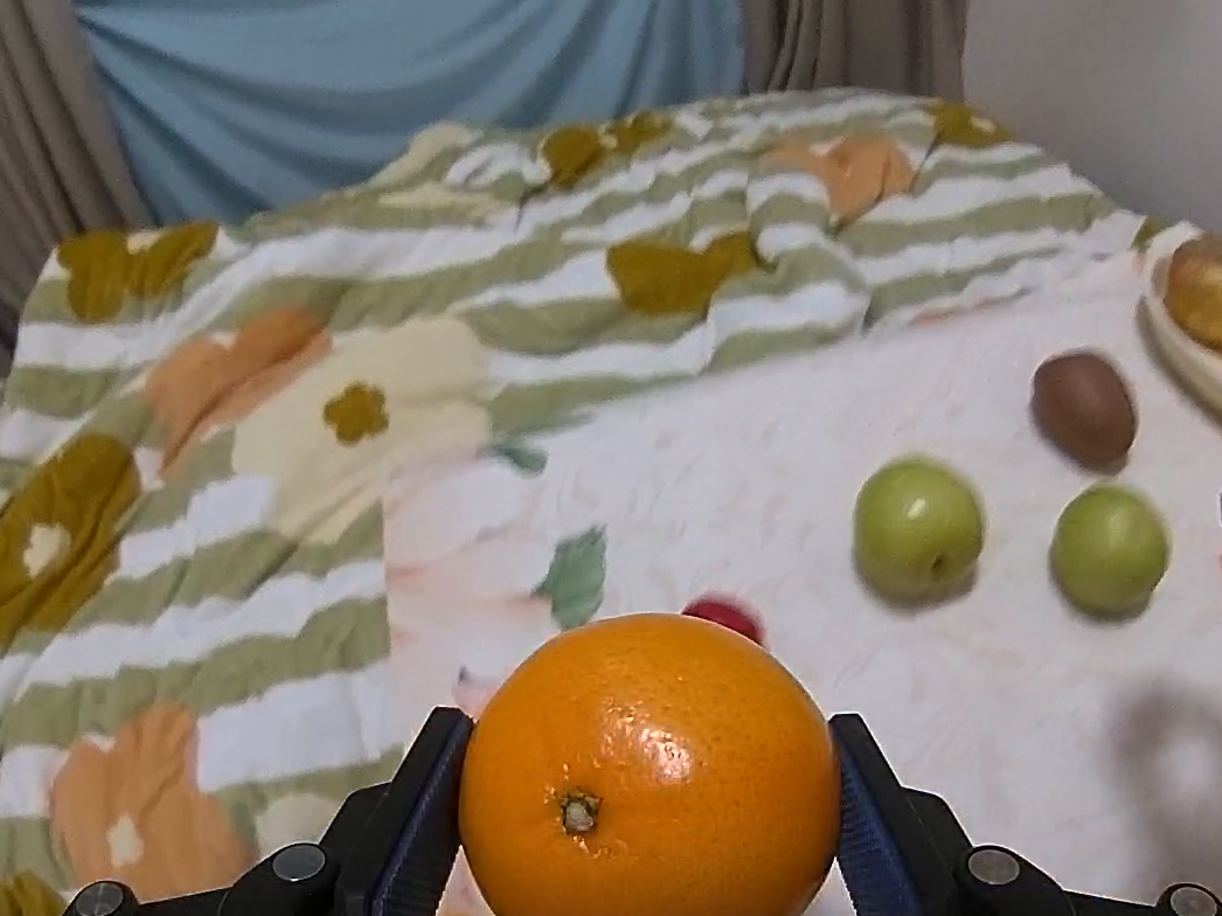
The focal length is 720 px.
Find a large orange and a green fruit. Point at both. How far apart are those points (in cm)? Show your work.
Large orange: pixel (651, 772), depth ~ 8.8 cm
Green fruit: pixel (917, 514), depth ~ 25.4 cm
Gap in the image plane ~ 10.6 cm
Depth gap = 25.4 - 8.8 = 16.6 cm
Straight-line distance = sqrt(gap in the image plane**2 + depth gap**2) = sqrt(10.6**2 + 16.6**2) = 19.7 cm
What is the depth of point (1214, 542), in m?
0.273
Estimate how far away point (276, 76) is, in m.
1.051
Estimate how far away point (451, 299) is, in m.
0.781
